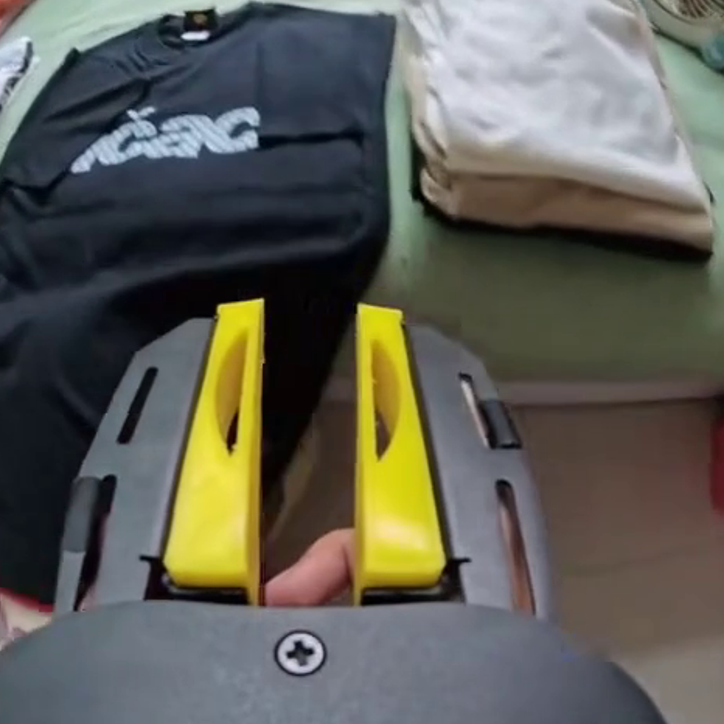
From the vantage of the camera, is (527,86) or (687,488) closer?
(527,86)

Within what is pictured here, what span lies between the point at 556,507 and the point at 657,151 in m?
0.648

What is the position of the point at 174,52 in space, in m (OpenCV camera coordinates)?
(-0.268, -0.454, 0.499)

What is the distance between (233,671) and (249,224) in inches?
15.00

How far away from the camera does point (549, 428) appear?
0.809 meters

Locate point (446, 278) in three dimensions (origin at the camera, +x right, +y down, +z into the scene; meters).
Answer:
(0.075, -0.071, 0.372)

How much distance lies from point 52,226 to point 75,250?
0.208 ft

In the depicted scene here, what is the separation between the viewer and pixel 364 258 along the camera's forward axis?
1.191ft

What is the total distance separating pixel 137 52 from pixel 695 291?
0.809 metres

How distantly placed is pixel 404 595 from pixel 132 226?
43.8cm

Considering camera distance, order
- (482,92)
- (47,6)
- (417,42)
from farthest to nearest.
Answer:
(47,6) > (417,42) > (482,92)

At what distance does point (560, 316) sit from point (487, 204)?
136 millimetres

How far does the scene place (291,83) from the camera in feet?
1.477

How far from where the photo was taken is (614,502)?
29.84 inches

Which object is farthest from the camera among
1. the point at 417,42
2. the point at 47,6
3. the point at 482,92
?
the point at 47,6

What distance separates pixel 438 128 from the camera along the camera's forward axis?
0.307 meters

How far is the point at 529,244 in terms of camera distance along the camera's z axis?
368 mm

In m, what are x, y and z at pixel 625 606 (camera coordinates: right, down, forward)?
(0.512, 0.473, 0.689)

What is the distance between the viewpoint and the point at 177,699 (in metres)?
0.041

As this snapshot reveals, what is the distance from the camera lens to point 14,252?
15.56 inches

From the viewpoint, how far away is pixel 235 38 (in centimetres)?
50.1

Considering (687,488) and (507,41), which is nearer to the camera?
(507,41)
